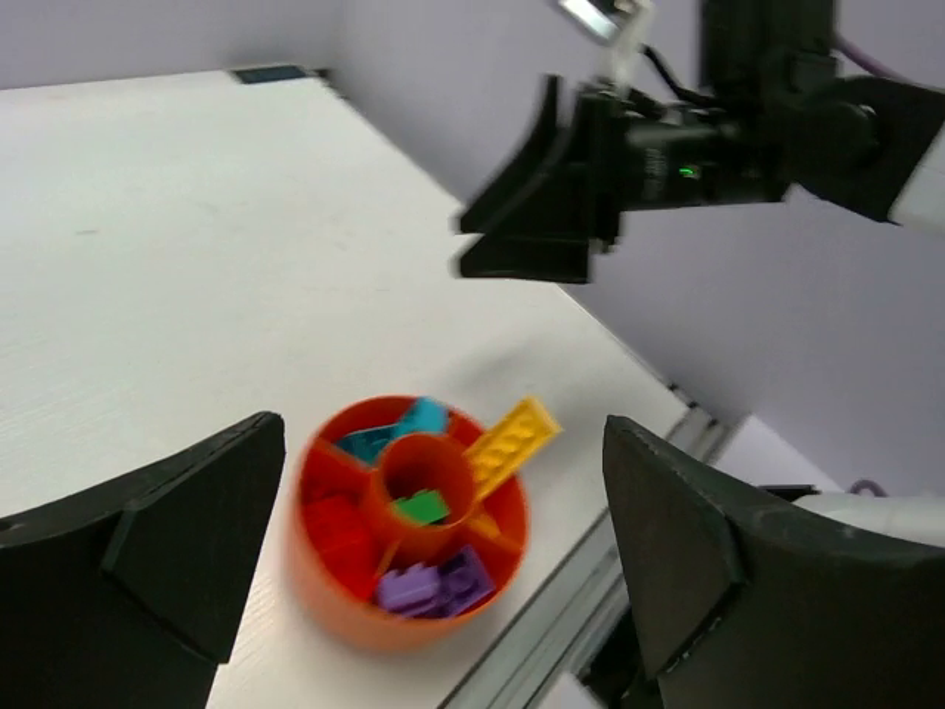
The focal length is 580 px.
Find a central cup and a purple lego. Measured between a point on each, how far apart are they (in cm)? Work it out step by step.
Central cup: at (418, 461), depth ≈ 36.6 cm
Purple lego: at (408, 591), depth ≈ 31.6 cm
Gap in the image plane ≈ 6.3 cm
Depth gap = 36.6 − 31.6 = 5.0 cm
Straight-line distance = √(gap in the image plane² + depth gap²) = √(6.3² + 5.0²) = 8.0 cm
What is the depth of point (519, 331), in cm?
61.7
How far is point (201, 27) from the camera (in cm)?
69.5
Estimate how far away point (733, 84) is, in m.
0.322
